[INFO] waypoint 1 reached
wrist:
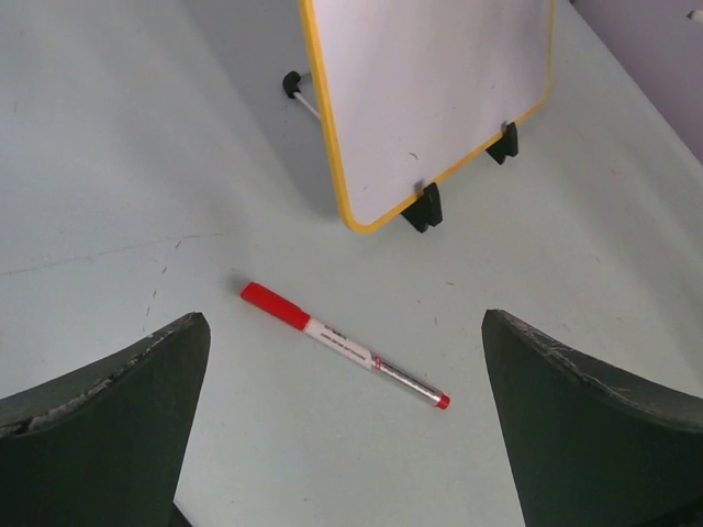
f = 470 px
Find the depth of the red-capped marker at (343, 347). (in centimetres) It's about 28 centimeters away.
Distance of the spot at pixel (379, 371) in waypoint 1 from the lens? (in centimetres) About 28 centimeters.
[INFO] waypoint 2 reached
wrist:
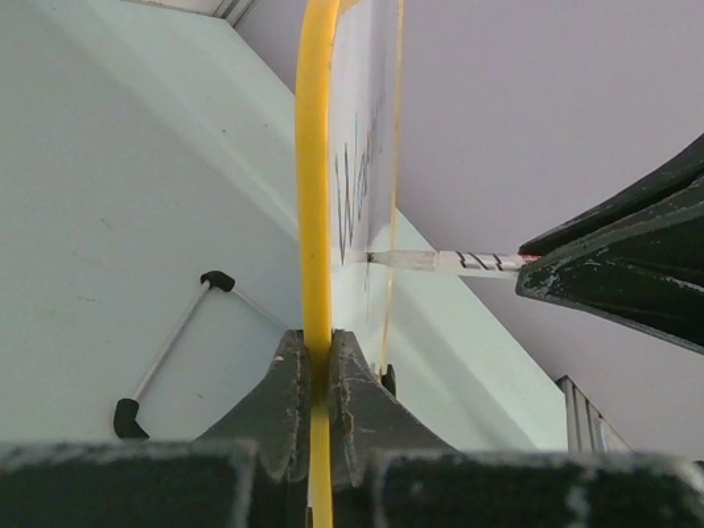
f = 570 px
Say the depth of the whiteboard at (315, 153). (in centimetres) 11 centimeters, roughly.
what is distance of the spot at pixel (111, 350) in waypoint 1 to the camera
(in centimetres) Approximately 23 centimeters.
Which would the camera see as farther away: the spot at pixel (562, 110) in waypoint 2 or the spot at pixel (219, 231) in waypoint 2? The spot at pixel (562, 110) in waypoint 2 is more distant.
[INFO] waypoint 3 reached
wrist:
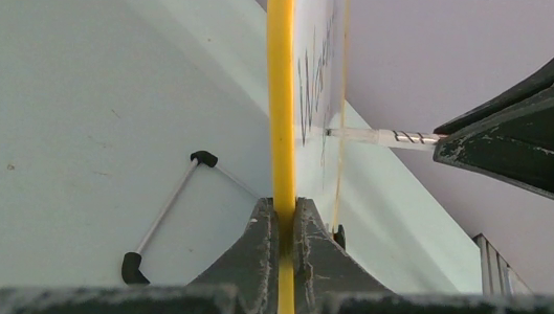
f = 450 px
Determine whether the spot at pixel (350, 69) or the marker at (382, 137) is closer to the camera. Looks like the marker at (382, 137).
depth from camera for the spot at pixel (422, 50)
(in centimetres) Its depth is about 75 centimeters.
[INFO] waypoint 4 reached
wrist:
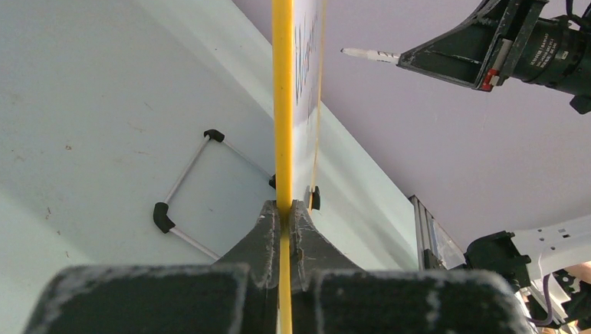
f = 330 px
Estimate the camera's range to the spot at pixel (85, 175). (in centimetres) 24 centimeters or so.
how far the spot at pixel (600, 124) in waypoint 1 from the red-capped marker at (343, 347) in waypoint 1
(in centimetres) Roughly 51 centimeters in a straight line.
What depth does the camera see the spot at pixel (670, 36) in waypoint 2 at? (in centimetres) It's about 68 centimeters away.
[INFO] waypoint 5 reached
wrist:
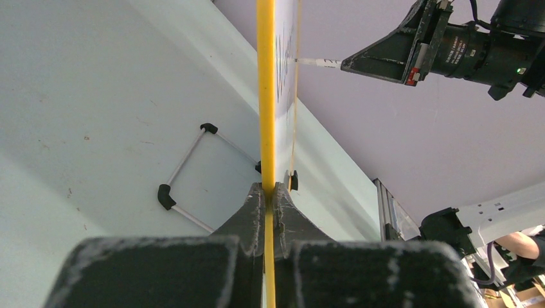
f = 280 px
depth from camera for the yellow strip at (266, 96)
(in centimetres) Roughly 11 centimeters from the viewpoint.
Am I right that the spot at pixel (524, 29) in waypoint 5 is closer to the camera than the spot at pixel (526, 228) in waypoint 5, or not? Yes.
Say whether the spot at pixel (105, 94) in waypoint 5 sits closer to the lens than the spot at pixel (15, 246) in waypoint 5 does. No.
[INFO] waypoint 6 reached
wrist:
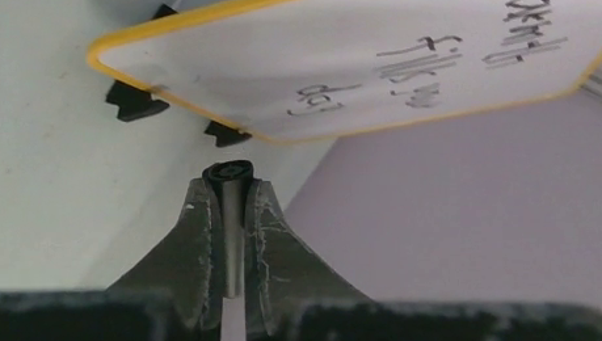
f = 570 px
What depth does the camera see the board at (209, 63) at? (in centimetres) Around 30 centimeters.
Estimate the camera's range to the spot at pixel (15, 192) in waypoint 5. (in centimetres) Its depth is about 19 centimeters.
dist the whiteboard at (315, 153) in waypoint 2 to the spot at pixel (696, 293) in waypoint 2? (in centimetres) I'd say 18 centimeters.
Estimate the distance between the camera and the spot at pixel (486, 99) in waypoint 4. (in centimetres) That's 72 centimeters.
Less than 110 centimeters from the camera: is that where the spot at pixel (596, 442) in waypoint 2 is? Yes.
